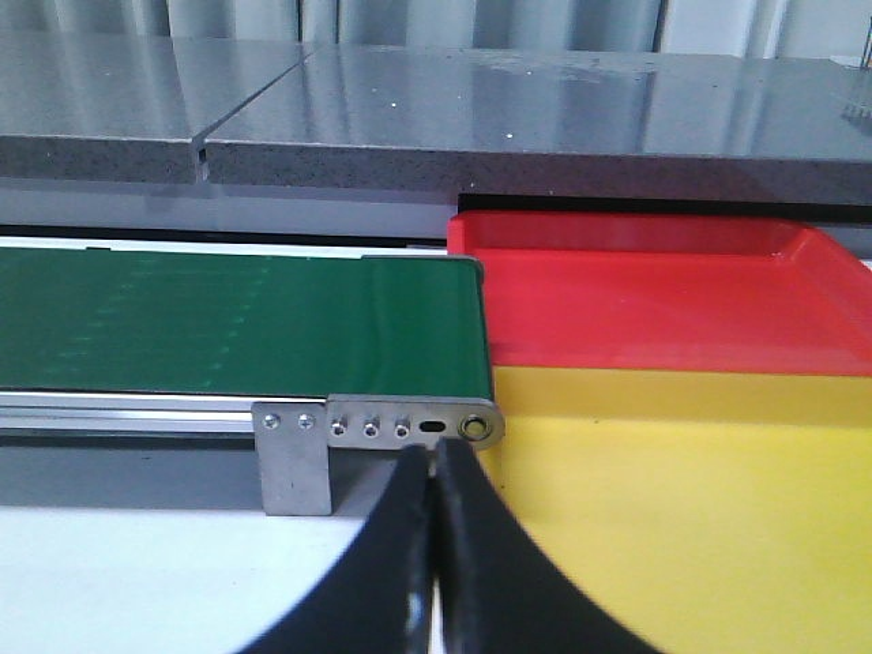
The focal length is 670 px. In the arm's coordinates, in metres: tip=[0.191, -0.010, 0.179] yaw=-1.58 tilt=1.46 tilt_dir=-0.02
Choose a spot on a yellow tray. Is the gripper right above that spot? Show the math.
Yellow tray: at (701, 500)
Spot straight below the gripper: below the image
Offset right in the image ≈ 0.131 m
Offset up in the image ≈ 0.173 m
Image right, in the arm's axes = (cos(yaw), sin(yaw)) = (cos(-1.58), sin(-1.58)) = (-0.009, -1.000)
Image up, in the arm's axes = (-sin(yaw), cos(yaw)) = (1.000, -0.009)
Move = offset right · image right + offset up · image up = 0.131 · (-0.009, -1.000) + 0.173 · (1.000, -0.009) = (0.172, -0.133) m
Target = tip + move = (0.191, -0.010) + (0.172, -0.133) = (0.363, -0.143) m
Length of the move = √(0.172² + (-0.133)²) = 0.217 m
Lined up (within 0.02 m)? 0.217 ≥ 0.02, so no
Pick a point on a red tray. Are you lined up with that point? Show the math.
Red tray: at (586, 289)
Spot straight below the gripper: below the image
Offset right in the image ≈ 0.121 m
Offset up in the image ≈ 0.405 m
Image right, in the arm's axes = (cos(yaw), sin(yaw)) = (cos(-1.58), sin(-1.58)) = (-0.009, -1.000)
Image up, in the arm's axes = (-sin(yaw), cos(yaw)) = (1.000, -0.009)
Move = offset right · image right + offset up · image up = 0.121 · (-0.009, -1.000) + 0.405 · (1.000, -0.009) = (0.404, -0.125) m
Target = tip + move = (0.191, -0.010) + (0.404, -0.125) = (0.595, -0.135) m
Length of the move = √(0.404² + (-0.125)²) = 0.423 m
Lined up (within 0.02 m)? 0.423 ≥ 0.02, so no
